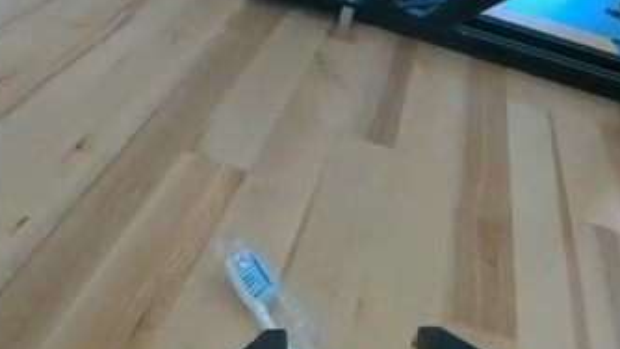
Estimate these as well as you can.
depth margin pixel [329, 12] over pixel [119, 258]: 314 millimetres
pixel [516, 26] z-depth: 636 millimetres
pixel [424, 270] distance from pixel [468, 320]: 41 millimetres
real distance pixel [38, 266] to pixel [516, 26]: 526 millimetres
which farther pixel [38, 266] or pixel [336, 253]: pixel [336, 253]
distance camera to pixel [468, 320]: 324 millimetres
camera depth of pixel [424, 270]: 350 millimetres
